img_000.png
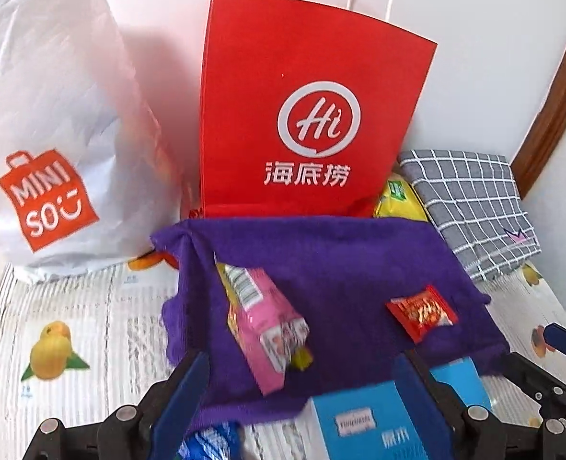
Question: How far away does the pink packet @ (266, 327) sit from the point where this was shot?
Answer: 19.3cm

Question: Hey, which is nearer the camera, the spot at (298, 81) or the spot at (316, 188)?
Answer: the spot at (298, 81)

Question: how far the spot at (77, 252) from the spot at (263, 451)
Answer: 25.5cm

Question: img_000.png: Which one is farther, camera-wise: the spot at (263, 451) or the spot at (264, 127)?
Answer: the spot at (264, 127)

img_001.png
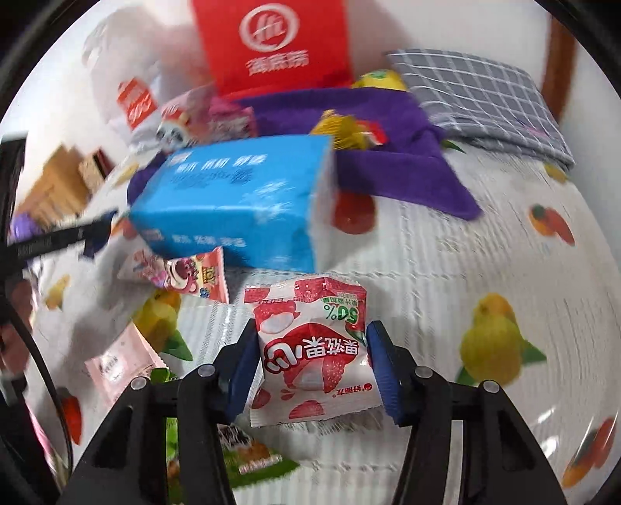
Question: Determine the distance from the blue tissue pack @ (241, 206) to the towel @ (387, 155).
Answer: 12.1cm

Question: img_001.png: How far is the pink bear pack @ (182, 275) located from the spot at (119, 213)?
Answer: 22.2cm

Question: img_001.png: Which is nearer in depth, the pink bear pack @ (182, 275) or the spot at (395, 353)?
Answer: the spot at (395, 353)

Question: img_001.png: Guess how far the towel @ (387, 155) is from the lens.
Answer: 17.0cm

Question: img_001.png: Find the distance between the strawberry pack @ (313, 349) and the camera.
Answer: 9.8cm

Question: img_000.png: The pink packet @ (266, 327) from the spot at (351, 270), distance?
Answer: 17.2cm

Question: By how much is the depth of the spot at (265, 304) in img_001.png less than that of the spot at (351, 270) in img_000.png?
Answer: 22.6cm

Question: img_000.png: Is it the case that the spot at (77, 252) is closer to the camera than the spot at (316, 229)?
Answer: yes

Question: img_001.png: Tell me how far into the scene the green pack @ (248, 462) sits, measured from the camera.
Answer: 8.2cm

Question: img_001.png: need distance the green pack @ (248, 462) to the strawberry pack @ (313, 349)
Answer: 6.8cm

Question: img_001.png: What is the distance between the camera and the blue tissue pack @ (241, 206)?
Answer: 12.4cm

